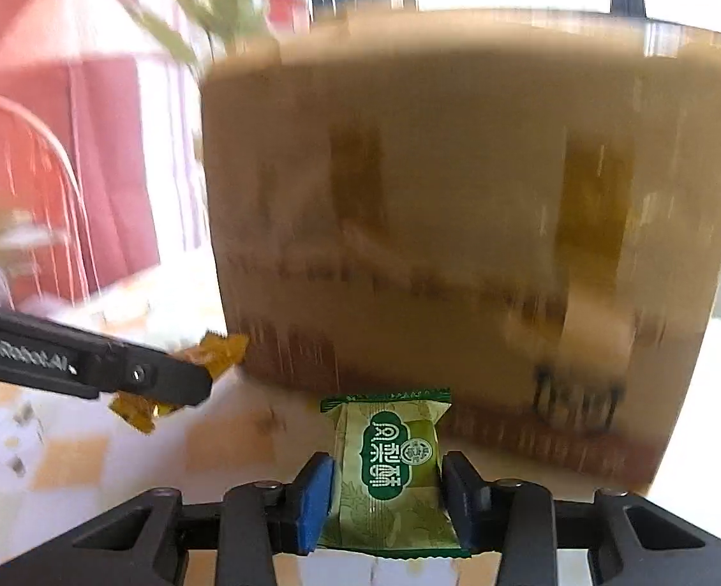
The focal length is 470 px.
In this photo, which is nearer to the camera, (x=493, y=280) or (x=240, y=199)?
(x=493, y=280)

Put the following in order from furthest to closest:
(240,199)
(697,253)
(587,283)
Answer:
(240,199), (587,283), (697,253)

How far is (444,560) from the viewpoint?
185 millimetres

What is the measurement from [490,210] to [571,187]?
0.121 feet

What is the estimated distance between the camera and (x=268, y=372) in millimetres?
318

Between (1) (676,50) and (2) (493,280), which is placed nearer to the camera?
(1) (676,50)

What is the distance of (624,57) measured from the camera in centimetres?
14.5

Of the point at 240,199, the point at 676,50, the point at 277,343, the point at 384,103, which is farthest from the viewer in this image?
the point at 277,343

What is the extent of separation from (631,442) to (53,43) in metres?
0.686

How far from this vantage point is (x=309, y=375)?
0.297 meters

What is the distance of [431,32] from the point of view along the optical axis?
18.1 cm

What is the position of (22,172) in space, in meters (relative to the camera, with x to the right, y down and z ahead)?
(-0.402, -0.156, 0.450)

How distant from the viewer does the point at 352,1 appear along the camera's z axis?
1.547m

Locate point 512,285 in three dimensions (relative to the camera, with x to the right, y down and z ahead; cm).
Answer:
(6.7, -0.4, 20.2)

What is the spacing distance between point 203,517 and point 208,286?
0.473 metres

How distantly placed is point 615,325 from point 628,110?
9.1 centimetres

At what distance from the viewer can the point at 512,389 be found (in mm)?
222

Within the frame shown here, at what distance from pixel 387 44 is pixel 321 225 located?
0.099 metres

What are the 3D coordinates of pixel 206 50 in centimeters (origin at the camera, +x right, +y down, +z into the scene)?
(-24.1, -38.2, 64.7)

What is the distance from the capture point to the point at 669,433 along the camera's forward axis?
18.3cm

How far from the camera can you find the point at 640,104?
0.149 m

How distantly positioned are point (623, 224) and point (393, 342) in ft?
0.431

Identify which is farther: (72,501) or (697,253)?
(72,501)
